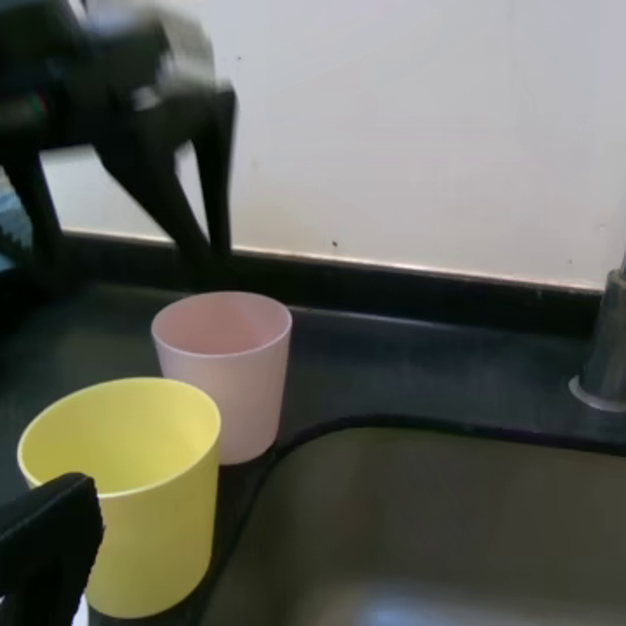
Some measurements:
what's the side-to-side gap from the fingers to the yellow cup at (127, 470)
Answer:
Approximately 12.4 cm to the left.
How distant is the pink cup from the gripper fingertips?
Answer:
21.4 cm in a straight line.
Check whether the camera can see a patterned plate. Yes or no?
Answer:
No.
